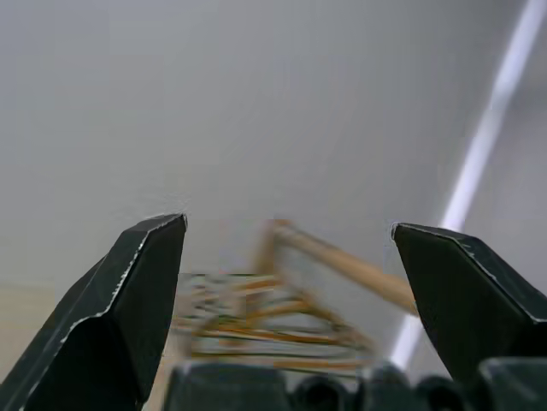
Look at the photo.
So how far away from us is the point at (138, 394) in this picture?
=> Depth: 6.8 cm.
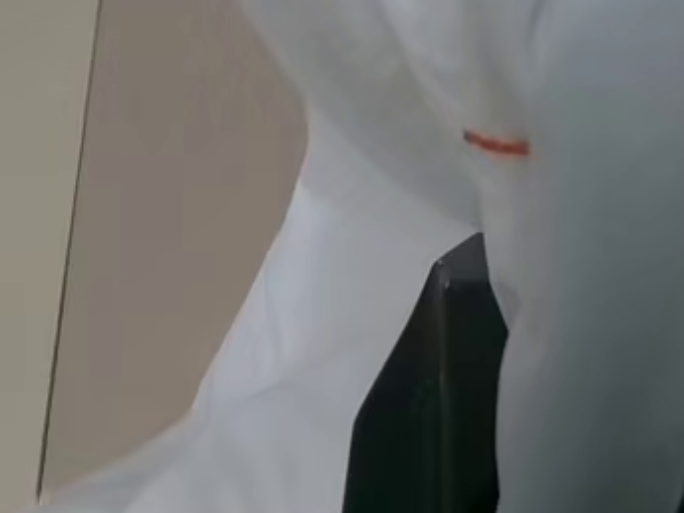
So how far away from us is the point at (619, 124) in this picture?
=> Depth: 6.3 cm.
